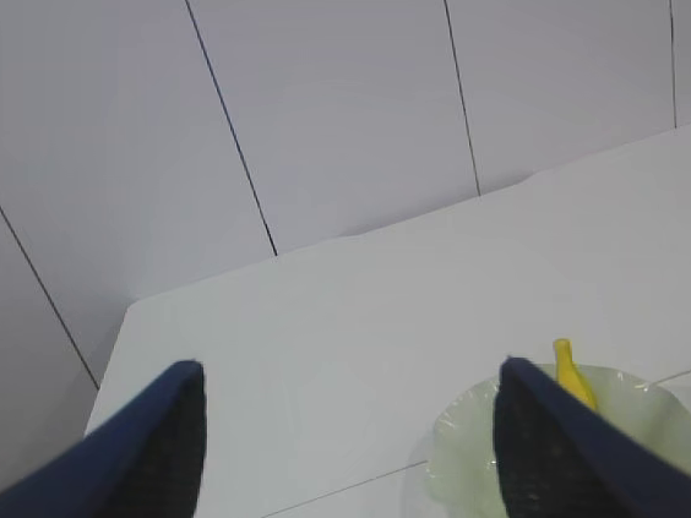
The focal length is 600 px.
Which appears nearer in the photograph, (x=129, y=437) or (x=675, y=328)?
(x=129, y=437)

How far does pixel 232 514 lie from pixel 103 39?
0.687 meters

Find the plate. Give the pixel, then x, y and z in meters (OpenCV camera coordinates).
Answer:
(472, 458), at (0.109, 0.172, 0.528)

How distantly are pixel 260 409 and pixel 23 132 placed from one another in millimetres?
579

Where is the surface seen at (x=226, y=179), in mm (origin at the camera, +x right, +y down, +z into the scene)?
(-201, -134, 1009)

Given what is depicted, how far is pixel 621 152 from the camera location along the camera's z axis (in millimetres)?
1098

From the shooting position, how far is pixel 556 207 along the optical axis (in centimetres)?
97.4

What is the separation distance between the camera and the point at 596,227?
2.918 feet

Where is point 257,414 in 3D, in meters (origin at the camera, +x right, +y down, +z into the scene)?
(-0.102, 0.182, 0.710)

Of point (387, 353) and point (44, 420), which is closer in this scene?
point (387, 353)

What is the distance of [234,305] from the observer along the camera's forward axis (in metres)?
0.968

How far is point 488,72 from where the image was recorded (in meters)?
1.006

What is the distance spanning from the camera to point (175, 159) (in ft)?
3.216

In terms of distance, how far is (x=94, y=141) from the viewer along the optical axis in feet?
3.105

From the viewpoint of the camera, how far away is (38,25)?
0.859 m

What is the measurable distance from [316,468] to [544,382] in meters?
0.543

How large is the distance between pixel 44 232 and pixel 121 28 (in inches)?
14.15

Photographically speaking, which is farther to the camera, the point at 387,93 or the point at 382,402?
the point at 387,93
